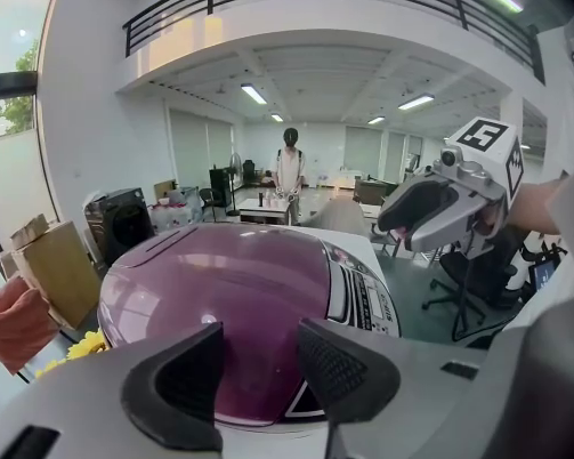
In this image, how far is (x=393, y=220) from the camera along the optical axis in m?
0.198

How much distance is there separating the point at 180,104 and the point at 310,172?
4.897 metres

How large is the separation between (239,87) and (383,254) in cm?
421.6

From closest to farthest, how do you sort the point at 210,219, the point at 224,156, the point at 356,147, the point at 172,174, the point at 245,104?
1. the point at 172,174
2. the point at 210,219
3. the point at 245,104
4. the point at 224,156
5. the point at 356,147

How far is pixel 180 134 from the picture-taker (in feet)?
10.581

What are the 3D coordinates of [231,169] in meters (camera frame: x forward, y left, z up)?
(4.354, 1.474, 1.639)

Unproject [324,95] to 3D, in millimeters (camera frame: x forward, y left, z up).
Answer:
(3666, -1004, 3277)

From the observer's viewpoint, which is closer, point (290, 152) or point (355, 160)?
point (290, 152)

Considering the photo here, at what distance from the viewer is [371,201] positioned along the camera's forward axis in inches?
185.23

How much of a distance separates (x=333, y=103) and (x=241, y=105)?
2636 millimetres

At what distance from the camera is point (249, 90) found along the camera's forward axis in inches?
103.29

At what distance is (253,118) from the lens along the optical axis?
18.727ft

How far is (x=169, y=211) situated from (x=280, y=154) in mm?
1915

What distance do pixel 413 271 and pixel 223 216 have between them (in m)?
3.932

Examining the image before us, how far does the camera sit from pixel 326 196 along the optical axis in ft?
19.247

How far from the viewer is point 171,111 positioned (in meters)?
2.792

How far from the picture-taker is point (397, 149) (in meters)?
5.995

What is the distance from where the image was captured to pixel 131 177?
214.3 cm

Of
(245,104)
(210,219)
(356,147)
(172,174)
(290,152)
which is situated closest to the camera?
(290,152)

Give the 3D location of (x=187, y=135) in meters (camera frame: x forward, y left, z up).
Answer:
(3.461, 2.322, 2.331)

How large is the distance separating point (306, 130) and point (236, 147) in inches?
105.29

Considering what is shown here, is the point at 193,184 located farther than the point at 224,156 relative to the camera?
No

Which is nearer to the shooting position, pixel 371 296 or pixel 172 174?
pixel 371 296
